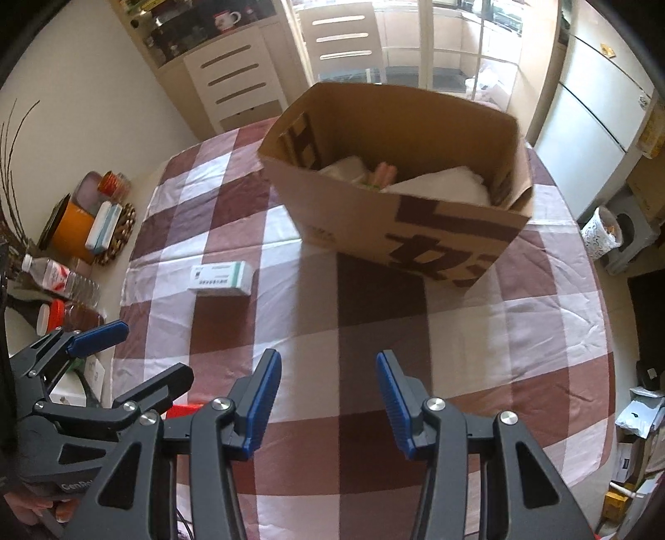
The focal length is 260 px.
From where the picture was taken, point 172,106 is about 865 mm away.
From the viewpoint, point 139,222 is farther than point 207,371 by approximately 150 mm.
Weighing point 120,291 against point 437,239 for camera distance, the nearer is point 437,239.
distance from point 120,291 to point 378,141 is roughly 541 mm
The camera is separated from point 378,141 by 286 mm.
